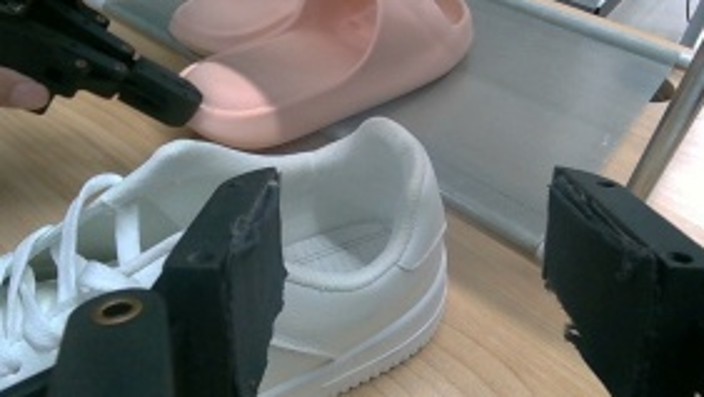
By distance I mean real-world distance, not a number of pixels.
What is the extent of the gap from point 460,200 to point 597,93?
0.548ft

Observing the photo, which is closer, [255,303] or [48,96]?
[255,303]

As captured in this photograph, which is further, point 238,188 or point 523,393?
point 523,393

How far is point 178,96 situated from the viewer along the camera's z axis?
0.301 metres

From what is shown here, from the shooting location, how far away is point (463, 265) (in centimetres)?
29.6

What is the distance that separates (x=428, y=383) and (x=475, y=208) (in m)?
0.109

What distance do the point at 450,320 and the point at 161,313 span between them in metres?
0.222

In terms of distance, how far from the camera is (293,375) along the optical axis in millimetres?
213

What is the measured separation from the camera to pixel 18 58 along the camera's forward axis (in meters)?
0.253

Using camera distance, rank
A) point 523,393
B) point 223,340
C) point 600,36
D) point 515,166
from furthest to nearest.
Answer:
1. point 600,36
2. point 515,166
3. point 523,393
4. point 223,340

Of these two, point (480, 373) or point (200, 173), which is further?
point (480, 373)

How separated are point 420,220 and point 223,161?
82 mm

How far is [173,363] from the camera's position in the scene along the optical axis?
6.4 centimetres

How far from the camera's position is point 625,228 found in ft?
0.255

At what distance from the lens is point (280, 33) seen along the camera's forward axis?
0.405m

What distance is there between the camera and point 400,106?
39.0 centimetres

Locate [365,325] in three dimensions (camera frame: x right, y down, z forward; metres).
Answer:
(0.006, 0.049, 0.214)

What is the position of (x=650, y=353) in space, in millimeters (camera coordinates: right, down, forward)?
(40, 21, 72)

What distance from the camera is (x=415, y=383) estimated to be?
251 millimetres

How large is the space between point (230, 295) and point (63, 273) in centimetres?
14.2

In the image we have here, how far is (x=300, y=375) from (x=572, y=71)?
331 millimetres

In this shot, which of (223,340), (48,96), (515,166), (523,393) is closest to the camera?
(223,340)

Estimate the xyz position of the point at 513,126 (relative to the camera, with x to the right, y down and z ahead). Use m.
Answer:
(0.113, -0.051, 0.375)
